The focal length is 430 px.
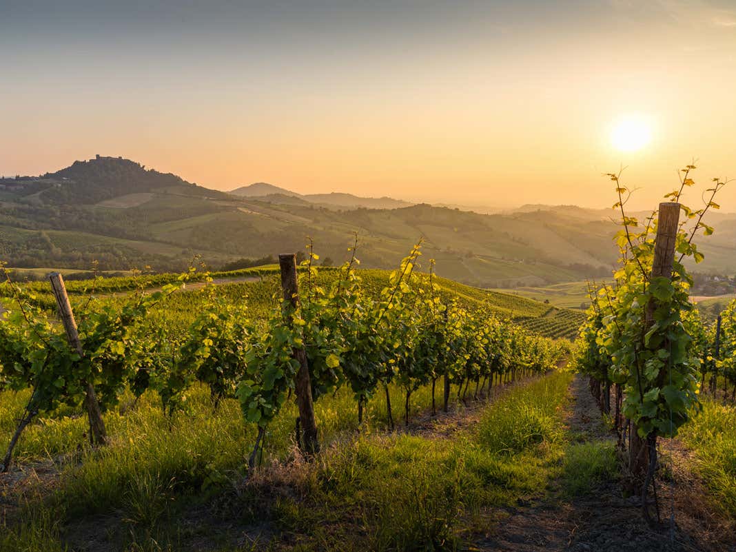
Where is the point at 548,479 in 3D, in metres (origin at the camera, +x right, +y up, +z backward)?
(2.51, -2.85, -6.00)

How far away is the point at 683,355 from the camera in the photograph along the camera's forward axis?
15.5 feet

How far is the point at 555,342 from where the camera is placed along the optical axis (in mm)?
54048

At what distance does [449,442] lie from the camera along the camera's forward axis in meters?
7.20

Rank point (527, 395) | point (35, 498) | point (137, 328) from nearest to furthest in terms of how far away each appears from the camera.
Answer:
point (35, 498), point (137, 328), point (527, 395)

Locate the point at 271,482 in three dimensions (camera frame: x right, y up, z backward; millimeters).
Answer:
(-1120, -2407, -4971)

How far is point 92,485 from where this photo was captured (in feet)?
16.6

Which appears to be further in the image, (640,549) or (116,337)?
(116,337)

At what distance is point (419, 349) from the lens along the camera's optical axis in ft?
34.9

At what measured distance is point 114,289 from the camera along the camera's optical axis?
36.9 metres

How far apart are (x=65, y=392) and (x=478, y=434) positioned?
7.03 m

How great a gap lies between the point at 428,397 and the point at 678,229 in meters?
9.73

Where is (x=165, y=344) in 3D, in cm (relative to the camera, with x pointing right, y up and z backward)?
(-465, -159, -980)

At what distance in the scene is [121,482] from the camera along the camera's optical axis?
203 inches

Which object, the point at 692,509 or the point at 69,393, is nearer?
the point at 692,509

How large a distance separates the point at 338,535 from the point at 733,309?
17.9m

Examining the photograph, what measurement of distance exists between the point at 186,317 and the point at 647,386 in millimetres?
27108

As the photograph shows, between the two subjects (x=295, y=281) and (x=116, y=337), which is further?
(x=116, y=337)

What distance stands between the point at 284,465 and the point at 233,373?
463cm

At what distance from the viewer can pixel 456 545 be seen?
4.17m

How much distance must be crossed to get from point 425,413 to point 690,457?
6.25 metres

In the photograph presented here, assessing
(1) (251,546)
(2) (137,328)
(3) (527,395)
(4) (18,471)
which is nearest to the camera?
(1) (251,546)

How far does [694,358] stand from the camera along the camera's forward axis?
5.03 m
